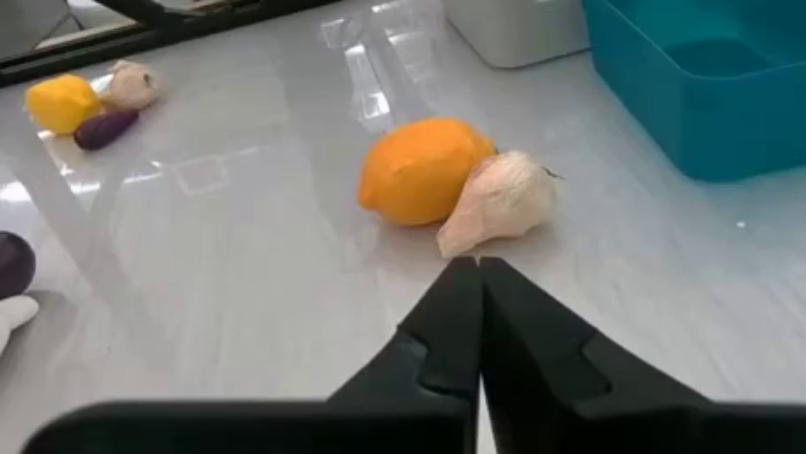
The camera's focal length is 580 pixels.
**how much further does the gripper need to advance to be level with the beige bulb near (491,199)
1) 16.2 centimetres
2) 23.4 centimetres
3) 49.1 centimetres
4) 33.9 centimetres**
1)

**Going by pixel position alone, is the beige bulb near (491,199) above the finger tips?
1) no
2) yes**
2)

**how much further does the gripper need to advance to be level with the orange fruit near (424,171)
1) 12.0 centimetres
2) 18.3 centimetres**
2)

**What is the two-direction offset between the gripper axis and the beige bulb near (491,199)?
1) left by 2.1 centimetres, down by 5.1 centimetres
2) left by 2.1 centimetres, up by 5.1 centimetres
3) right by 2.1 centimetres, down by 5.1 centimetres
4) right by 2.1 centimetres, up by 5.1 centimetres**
3)

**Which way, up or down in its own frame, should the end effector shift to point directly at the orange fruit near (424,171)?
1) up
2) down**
2)

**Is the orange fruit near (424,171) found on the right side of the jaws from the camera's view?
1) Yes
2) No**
2)

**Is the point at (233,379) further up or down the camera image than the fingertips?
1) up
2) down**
2)

